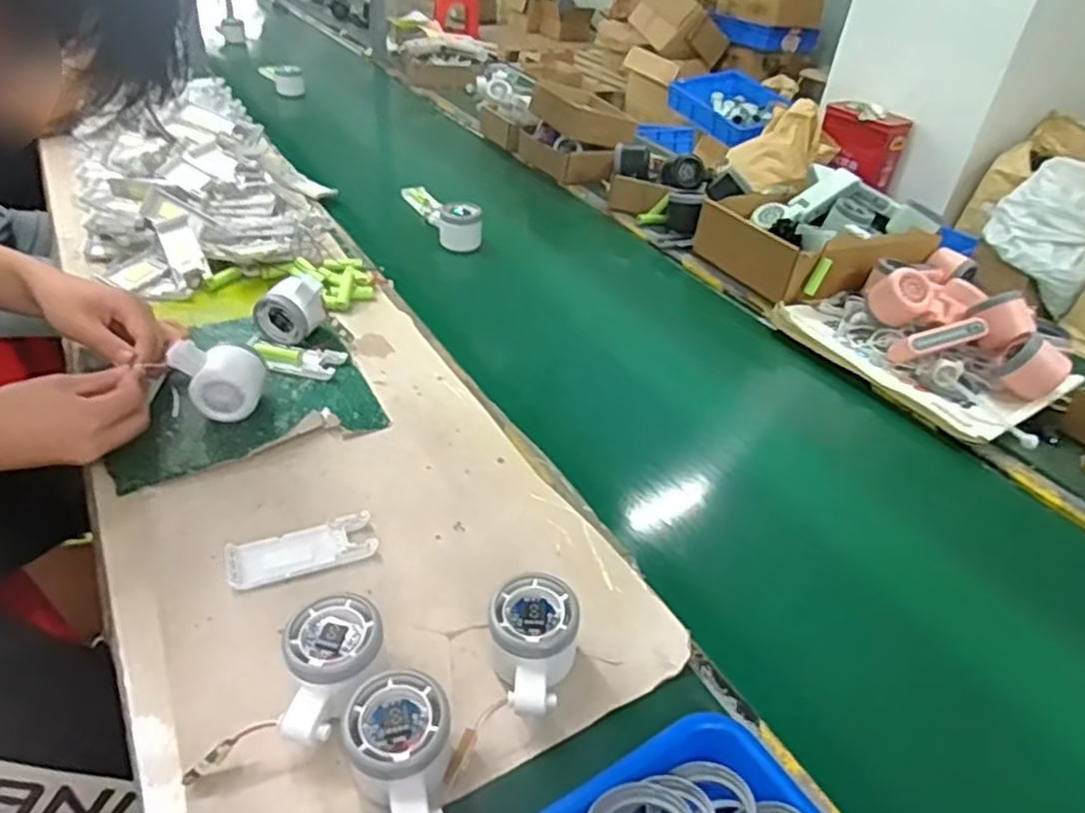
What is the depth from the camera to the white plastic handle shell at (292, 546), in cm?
53.3
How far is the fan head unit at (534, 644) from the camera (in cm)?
46.1
